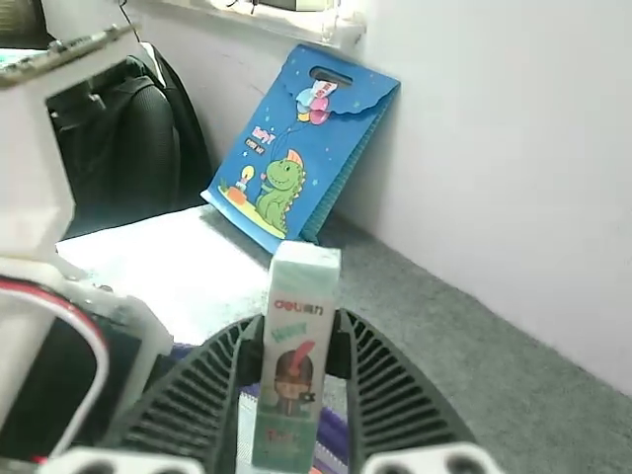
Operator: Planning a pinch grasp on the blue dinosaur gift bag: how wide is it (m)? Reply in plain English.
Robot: I'd estimate 0.271 meters.
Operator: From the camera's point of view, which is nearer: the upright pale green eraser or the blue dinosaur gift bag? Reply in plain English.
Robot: The upright pale green eraser is closest.
